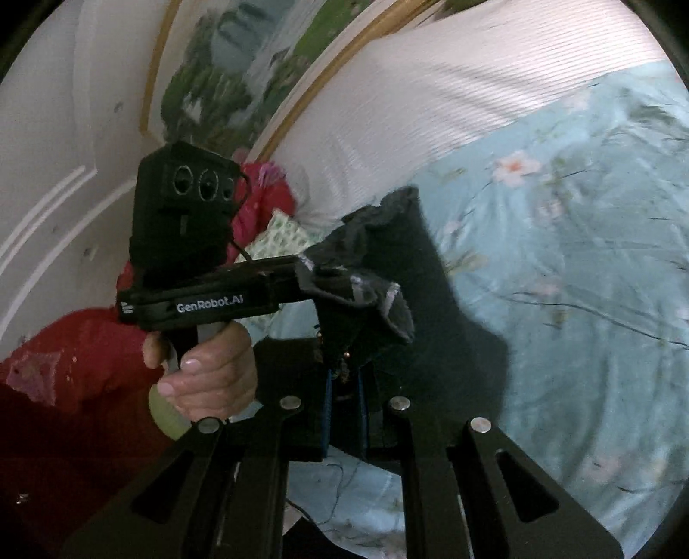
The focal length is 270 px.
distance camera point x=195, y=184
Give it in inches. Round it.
6 in.
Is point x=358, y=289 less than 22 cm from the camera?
Yes.
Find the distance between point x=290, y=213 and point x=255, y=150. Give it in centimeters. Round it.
49 cm.
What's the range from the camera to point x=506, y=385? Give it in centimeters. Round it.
18 cm.
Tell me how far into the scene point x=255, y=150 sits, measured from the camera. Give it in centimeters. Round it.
109 cm.
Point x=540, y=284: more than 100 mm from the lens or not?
Yes.
